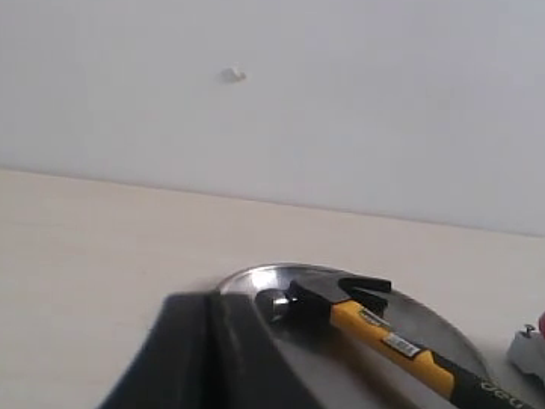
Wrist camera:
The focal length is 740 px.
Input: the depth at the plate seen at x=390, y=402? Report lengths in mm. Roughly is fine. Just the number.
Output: 497
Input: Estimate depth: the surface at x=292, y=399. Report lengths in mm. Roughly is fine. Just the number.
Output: 87
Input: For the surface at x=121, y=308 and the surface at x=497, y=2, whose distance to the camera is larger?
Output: surface at x=497, y=2
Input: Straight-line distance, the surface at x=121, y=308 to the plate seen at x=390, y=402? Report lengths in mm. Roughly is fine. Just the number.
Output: 188
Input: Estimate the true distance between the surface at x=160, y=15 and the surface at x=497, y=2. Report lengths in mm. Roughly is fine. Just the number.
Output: 313
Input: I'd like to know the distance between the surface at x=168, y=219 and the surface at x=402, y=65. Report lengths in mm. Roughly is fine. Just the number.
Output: 266
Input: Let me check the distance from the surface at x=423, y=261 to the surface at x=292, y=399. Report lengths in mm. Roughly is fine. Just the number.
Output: 639
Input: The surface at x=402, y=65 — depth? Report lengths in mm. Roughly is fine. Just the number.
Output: 713
